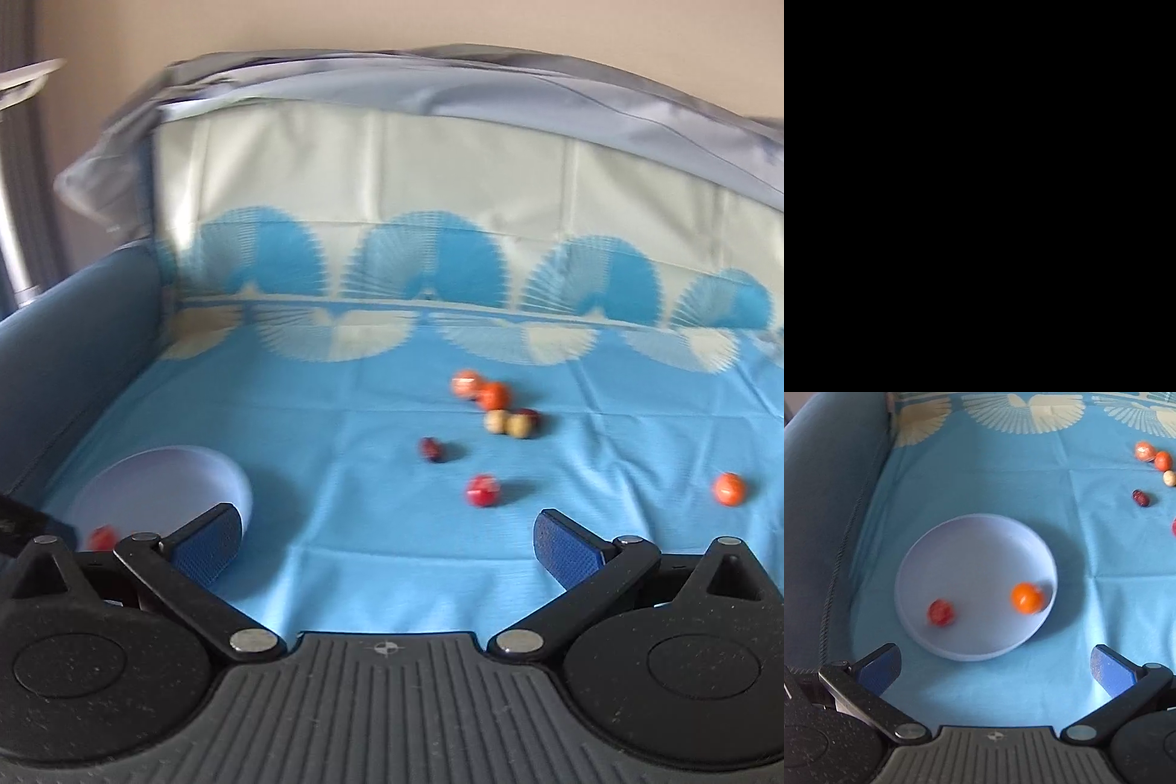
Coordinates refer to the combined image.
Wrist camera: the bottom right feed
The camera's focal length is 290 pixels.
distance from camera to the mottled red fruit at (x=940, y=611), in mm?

About 331 mm.

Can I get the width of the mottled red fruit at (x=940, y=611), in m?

Something like 0.033 m.

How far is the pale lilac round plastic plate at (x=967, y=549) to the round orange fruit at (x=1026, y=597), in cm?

approx 11.6 cm

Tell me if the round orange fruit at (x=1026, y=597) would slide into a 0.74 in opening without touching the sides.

no

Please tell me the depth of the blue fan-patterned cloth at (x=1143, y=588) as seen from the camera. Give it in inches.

Maybe 13.9 in.

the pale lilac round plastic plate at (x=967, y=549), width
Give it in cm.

It measures about 20.4 cm.

